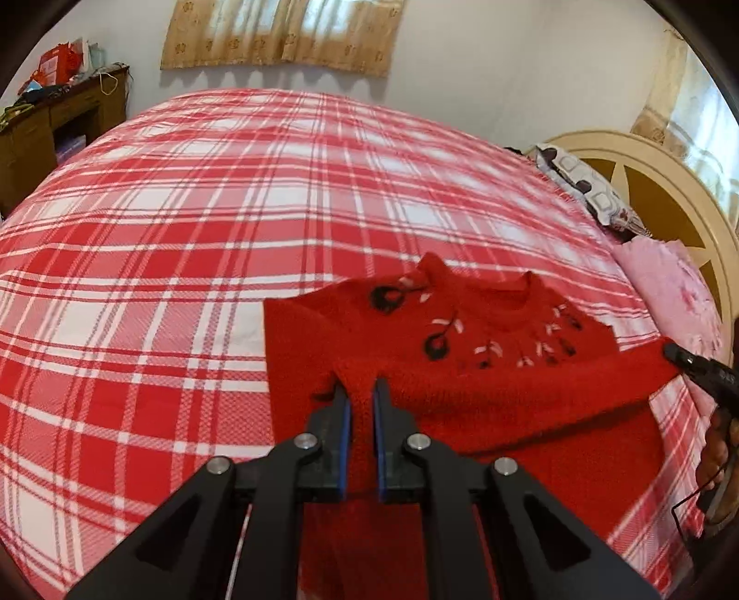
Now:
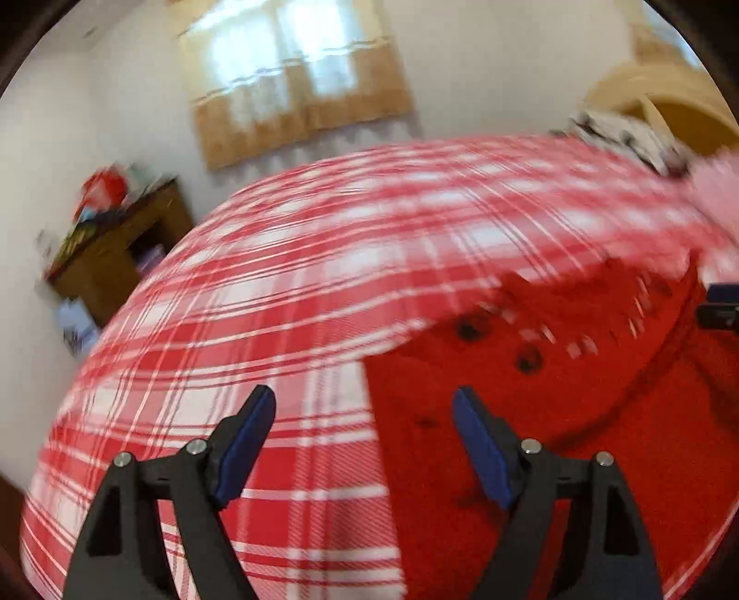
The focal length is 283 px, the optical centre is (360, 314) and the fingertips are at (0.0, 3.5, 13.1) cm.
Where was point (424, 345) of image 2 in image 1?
[332, 302]
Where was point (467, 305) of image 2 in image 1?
[383, 273]
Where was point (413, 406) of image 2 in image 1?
[310, 366]
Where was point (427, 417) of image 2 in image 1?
[324, 382]
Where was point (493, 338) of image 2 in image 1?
[403, 314]
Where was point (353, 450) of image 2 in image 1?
[241, 403]
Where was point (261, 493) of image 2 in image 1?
[137, 439]
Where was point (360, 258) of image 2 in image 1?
[285, 194]
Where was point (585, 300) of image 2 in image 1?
[501, 306]
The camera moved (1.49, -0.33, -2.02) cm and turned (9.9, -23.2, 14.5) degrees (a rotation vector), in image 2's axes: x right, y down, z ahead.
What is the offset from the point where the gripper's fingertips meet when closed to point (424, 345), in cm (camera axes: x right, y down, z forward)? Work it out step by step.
Same point in image 1: (332, 302)
Lens distortion: small
With the camera's turn undone = (332, 302) rotated by (-9.9, 23.2, -14.5) degrees = (453, 344)
Disparity in x = 453 - 424 = 29 px
Pixels from centre = 453 - 360 = 93 px
Depth = (focal length * move right - pixels from centre * move ahead) / disparity = (283 * 1.49 - 93 * (-2.02)) / 29 = (421.67 - (-187.86)) / 29 = 609.53 / 29 = 21.0 cm
Right of the camera = (x - centre x) * depth / focal length = (424 - 360) * 21.0 / 283 = 4.7 cm
Down from the camera = (y - centre y) * depth / focal length = (345 - 314) * 21.0 / 283 = 2.3 cm
Offset = (right, down, depth) - fingertips = (4.7, 2.3, 21.0) - (0.0, 3.5, 13.1) = (4.7, -1.2, 7.9) cm
Between the fingers? no
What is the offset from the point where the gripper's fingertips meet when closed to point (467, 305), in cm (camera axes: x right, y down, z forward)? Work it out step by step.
Same point in image 1: (383, 273)
Lens distortion: too large to triangulate
Estimated depth ~ 24.4 cm
Right of the camera ~ 9.7 cm
Down from the camera ~ -0.9 cm
Offset = (right, down, depth) - fingertips = (9.7, -0.9, 24.4) - (0.0, 3.5, 13.1) = (9.7, -4.4, 11.3) cm
Between the fingers? no
